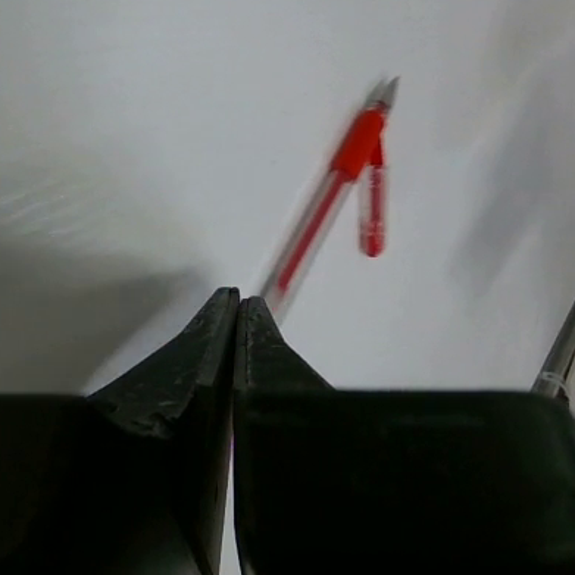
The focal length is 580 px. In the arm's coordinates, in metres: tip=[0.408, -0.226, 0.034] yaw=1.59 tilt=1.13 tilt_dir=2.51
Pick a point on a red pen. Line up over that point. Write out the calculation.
Red pen: at (359, 141)
Spot straight below the gripper: (190, 298)
Offset right in the picture ≈ 0.082 m
Offset up in the picture ≈ 0.048 m
Picture right, in the arm's axes = (cos(yaw), sin(yaw)) = (cos(1.59), sin(1.59)) = (-0.019, 1.000)
Picture up, in the arm's axes = (-sin(yaw), cos(yaw)) = (-1.000, -0.019)
Move = offset right × picture right + offset up × picture up = 0.082 × (-0.019, 1.000) + 0.048 × (-1.000, -0.019) = (-0.050, 0.081) m
Goal = tip + move = (0.408, -0.226) + (-0.050, 0.081) = (0.358, -0.145) m
Distance to move = √((-0.050)² + 0.081²) = 0.095 m
Lined up already (within 0.02 m)? 0.095 ≥ 0.02, so no
